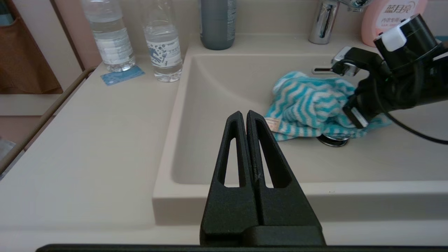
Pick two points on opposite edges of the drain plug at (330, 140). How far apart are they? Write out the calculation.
Actual size ≈ 5.3 cm
Edge pixels: (317, 139), (346, 143)
Apparent size = √((346 − 317)² + (143 − 139)²) = 29 px
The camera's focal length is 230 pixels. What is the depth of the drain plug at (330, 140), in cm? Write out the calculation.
Depth = focal length × actual size / apparent size = 230 × 5.3 / 29 = 42.0 cm
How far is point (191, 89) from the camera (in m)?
0.382
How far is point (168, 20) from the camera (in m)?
0.411
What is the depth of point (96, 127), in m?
0.370
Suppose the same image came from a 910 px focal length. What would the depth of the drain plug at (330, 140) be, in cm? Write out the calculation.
Depth = focal length × actual size / apparent size = 910 × 5.3 / 29 = 166.3 cm
